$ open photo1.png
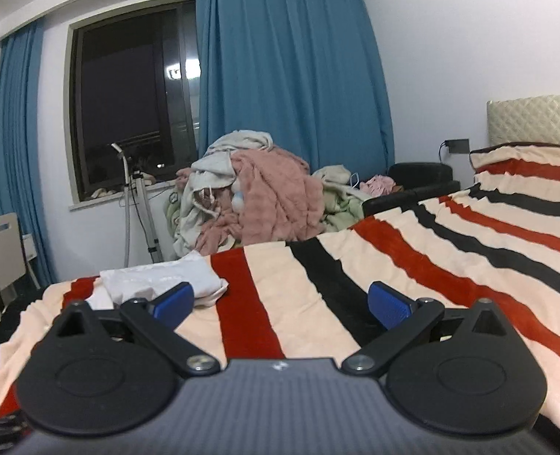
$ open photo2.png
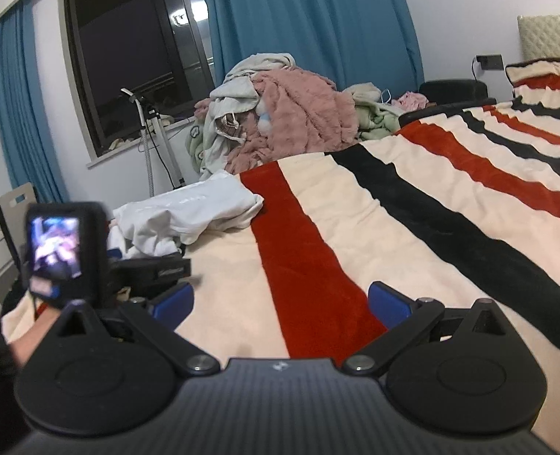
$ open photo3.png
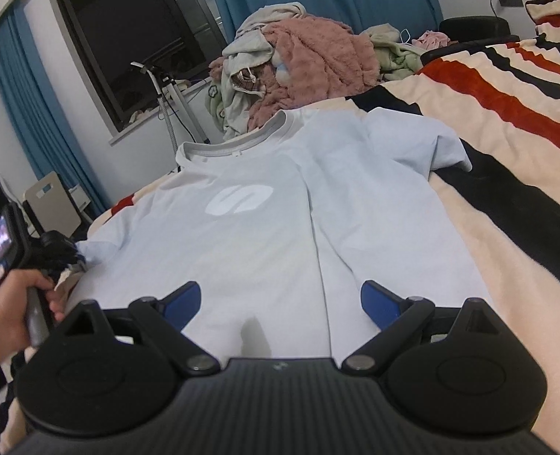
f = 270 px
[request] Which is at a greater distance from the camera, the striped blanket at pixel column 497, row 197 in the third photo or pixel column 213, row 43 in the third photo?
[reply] pixel column 213, row 43 in the third photo
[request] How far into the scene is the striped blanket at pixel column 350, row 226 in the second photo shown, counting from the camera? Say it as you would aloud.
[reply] thirty-seven centimetres
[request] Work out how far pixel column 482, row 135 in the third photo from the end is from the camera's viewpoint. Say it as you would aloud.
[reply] one hundred thirteen centimetres
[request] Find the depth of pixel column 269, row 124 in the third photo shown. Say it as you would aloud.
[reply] fifty-two centimetres
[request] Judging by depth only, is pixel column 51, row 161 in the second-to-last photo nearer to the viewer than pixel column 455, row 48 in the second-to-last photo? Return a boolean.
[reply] false
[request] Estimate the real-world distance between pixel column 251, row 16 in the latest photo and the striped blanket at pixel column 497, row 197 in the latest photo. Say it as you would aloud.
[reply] one hundred forty centimetres
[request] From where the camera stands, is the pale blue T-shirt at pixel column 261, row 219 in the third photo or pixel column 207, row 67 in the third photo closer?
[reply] the pale blue T-shirt at pixel column 261, row 219 in the third photo
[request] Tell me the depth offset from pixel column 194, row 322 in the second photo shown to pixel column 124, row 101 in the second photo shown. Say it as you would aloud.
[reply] one hundred twenty-seven centimetres
